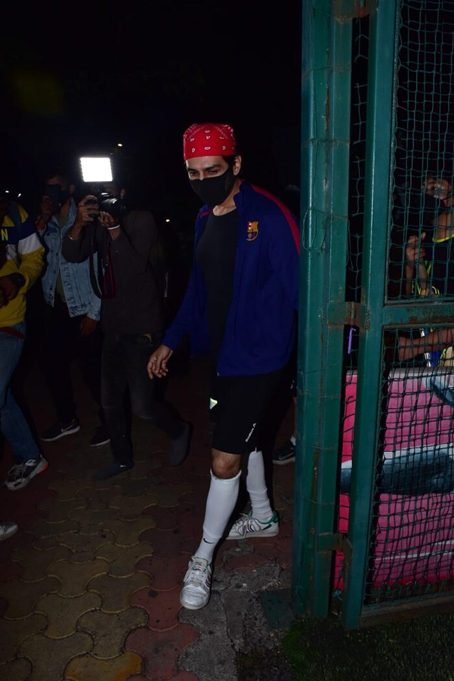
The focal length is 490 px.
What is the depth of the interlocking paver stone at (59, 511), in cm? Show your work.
Edges: (39, 509), (85, 506)
True span: about 33.1 cm
Span in pixels = sqrt((85 - 39)^2 + (509 - 506)^2) = 46 px
Depth = focal length * true span / span in pixels = 490 * 33.1 / 46 = 352.6 cm
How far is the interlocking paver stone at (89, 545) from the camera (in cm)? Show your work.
Edges: (64, 546), (114, 538)
True span: about 32.5 cm
Span in pixels = sqrt((114 - 64)^2 + (546 - 538)^2) = 51 px
Depth = focal length * true span / span in pixels = 490 * 32.5 / 51 = 312.3 cm
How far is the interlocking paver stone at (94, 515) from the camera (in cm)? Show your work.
Edges: (70, 515), (118, 517)
True span: about 32.9 cm
Span in pixels = sqrt((118 - 70)^2 + (517 - 515)^2) = 48 px
Depth = focal length * true span / span in pixels = 490 * 32.9 / 48 = 335.9 cm
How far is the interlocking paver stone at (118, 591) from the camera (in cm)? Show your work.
Edges: (88, 588), (145, 585)
True span: about 32.0 cm
Span in pixels = sqrt((145 - 88)^2 + (588 - 585)^2) = 57 px
Depth = focal length * true span / span in pixels = 490 * 32.0 / 57 = 275.1 cm
